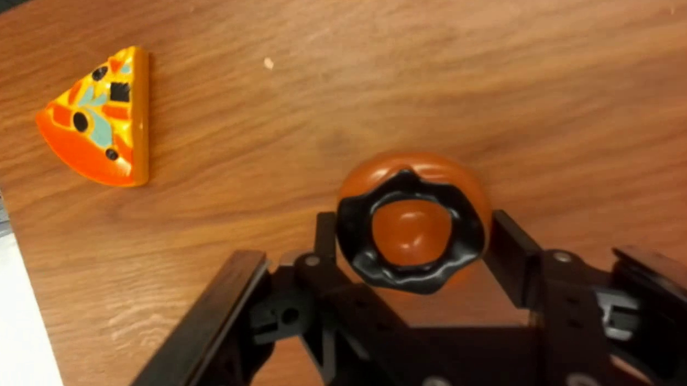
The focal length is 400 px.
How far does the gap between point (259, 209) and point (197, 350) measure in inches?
5.30

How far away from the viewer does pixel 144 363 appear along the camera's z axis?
0.824 feet

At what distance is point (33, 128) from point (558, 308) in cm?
28.3

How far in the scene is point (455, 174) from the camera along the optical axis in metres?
0.15

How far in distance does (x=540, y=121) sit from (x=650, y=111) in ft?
0.14

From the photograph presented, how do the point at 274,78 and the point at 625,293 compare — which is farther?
the point at 274,78

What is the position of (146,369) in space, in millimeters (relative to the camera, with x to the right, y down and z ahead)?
(-40, 36, 82)

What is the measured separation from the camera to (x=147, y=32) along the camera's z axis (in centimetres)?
21.4

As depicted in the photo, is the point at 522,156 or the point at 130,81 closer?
the point at 522,156

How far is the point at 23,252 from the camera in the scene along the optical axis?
0.26 m

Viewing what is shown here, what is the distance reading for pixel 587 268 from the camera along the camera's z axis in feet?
0.40

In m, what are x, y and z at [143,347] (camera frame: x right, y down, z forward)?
(-0.124, 0.096, 0.249)

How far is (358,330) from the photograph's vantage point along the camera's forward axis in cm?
8.6

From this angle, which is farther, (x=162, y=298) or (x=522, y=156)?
(x=162, y=298)

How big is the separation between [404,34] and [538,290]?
12.7 centimetres

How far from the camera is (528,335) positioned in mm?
94

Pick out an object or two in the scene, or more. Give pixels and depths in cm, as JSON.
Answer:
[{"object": "doughnut plush toy", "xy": [412, 230], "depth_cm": 15.8}, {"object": "pizza-slice toy", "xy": [103, 122], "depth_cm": 20.9}]

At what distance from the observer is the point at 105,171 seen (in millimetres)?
215
